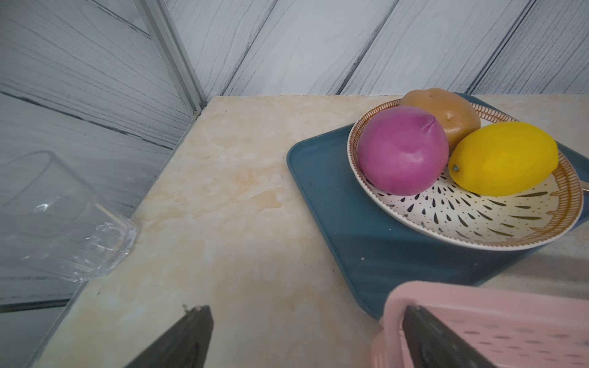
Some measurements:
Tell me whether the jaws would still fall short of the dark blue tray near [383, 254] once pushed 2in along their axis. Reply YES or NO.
YES
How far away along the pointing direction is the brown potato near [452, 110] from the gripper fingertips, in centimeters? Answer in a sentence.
The brown potato near [452, 110] lies ahead of the gripper tips, along the gripper axis, by 15.6cm.
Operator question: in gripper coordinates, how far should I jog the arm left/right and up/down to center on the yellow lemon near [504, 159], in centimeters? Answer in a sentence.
To line the gripper up with the yellow lemon near [504, 159] in its own frame, it should move 17.3cm right and 3.1cm up.
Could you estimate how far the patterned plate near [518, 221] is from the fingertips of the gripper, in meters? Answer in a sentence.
The straight-line distance between the gripper tips and the patterned plate near [518, 221] is 0.215m.
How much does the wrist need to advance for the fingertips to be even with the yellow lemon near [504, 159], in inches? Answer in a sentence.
The along-axis distance from the fingertips to the yellow lemon near [504, 159] works out to 4.0in.
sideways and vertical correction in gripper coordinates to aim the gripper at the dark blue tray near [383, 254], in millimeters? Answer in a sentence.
The sideways and vertical offset from the gripper's axis to the dark blue tray near [383, 254] is 77mm right and 46mm down.
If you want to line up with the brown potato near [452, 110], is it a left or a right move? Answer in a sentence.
With the gripper as reference, the brown potato near [452, 110] sits to the right.
